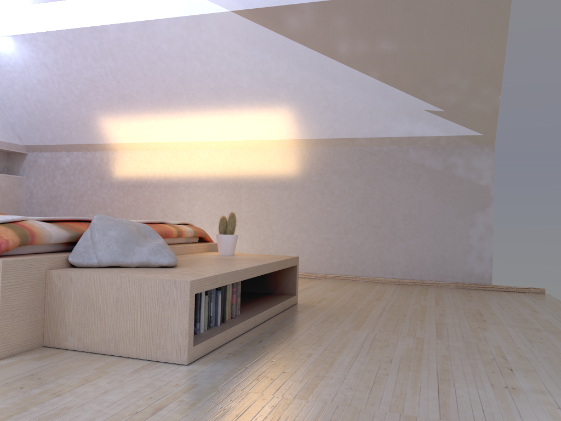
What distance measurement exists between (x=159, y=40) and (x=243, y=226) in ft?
6.12

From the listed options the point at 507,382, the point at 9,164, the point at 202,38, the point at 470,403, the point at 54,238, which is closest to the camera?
the point at 470,403

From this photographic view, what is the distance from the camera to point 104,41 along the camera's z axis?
4.39 m

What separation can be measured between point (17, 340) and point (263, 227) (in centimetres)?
305

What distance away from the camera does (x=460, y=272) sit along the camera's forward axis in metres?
4.19

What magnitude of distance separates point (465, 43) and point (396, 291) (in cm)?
196

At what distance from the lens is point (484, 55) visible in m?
3.66

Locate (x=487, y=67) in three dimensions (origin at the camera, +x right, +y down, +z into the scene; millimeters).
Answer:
(1582, -1096, 3715)

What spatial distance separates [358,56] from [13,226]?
2889 millimetres

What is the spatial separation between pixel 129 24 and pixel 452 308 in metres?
3.47

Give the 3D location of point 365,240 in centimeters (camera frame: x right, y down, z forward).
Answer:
(77, 27, 444)

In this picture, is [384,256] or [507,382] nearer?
[507,382]

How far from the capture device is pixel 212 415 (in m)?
1.31

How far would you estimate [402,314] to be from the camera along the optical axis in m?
2.89

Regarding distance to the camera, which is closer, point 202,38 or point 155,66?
point 202,38

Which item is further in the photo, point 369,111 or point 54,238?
point 369,111

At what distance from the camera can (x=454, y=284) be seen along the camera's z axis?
13.7 feet

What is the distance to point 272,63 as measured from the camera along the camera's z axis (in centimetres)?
413

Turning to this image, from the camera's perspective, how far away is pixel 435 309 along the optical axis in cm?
308

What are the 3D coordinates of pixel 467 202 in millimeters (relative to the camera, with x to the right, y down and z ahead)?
(1607, -68, 4186)

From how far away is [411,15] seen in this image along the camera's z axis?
11.8ft

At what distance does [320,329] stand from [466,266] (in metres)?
2.24

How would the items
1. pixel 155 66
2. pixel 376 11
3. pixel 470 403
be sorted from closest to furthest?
pixel 470 403 → pixel 376 11 → pixel 155 66
